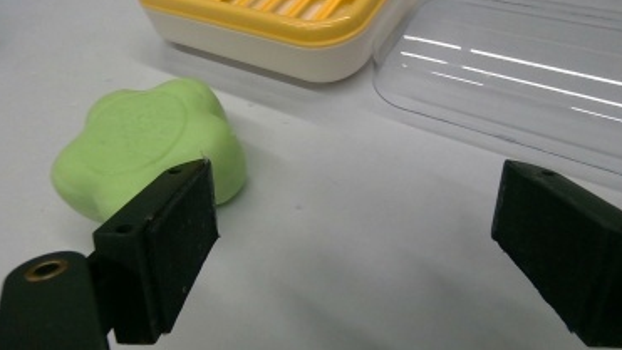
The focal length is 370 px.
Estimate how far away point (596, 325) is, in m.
0.067
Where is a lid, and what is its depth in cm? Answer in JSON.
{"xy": [537, 82], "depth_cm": 15.9}
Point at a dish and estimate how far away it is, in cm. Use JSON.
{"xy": [279, 15], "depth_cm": 15.2}
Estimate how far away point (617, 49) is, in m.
0.165
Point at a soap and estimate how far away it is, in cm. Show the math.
Pixel: (148, 144)
Edge pixels: (52, 162), (236, 136)
Apparent size = √((236 - 52)² + (162 - 136)²) = 186 px
Physical size ≈ 6.4 cm
Distance = focal length · physical size / apparent size = 370 · 6.4 / 186 = 12.7 cm
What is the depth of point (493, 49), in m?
0.175
